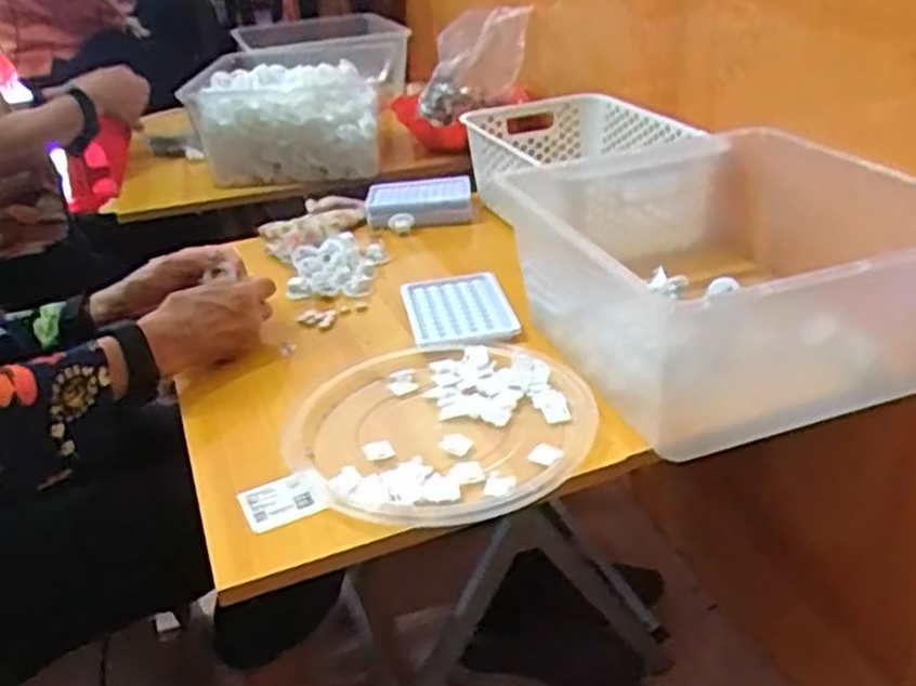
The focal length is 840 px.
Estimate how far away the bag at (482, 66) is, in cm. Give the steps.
Edge pixels: (479, 8), (444, 124)
Physical span ≈ 18.6 cm
Span in the image = √((479 − 444)² + (124 − 8)²) = 121 px
Distance from the camera = focal length × physical span ÷ span in the image = 840 × 18.6 ÷ 121 = 129.1 cm
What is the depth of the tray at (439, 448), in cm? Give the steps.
Edge pixels: (280, 446), (598, 428)
Physical span ≈ 24.5 cm
Span in the image = √((598 − 280)² + (446 − 428)²) = 319 px
Distance from the camera = focal length × physical span ÷ span in the image = 840 × 24.5 ÷ 319 = 64.5 cm
